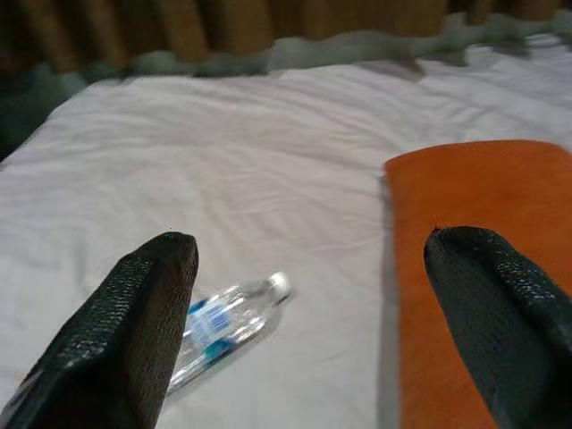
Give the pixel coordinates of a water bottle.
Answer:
(223, 323)

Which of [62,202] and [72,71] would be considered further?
[72,71]

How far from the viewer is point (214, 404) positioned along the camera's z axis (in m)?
0.31

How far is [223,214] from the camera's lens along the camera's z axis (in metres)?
0.51

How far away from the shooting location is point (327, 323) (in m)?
0.36

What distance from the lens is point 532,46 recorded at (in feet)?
2.91

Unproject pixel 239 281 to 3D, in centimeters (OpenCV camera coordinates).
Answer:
(-5.7, 7.6, 41.1)

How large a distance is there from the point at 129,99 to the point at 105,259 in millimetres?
521

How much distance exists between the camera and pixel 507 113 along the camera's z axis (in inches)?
26.76

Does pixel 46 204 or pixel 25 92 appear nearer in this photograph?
pixel 46 204

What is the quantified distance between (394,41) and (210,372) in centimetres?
85.8

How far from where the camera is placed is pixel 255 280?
412mm

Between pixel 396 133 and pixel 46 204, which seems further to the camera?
pixel 396 133

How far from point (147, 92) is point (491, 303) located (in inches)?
36.02

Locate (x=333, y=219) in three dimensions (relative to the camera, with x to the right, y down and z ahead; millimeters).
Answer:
(59, 6, 488)

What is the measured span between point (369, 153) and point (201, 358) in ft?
1.39

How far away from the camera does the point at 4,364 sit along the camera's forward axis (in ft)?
1.15

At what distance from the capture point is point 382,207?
1.644ft
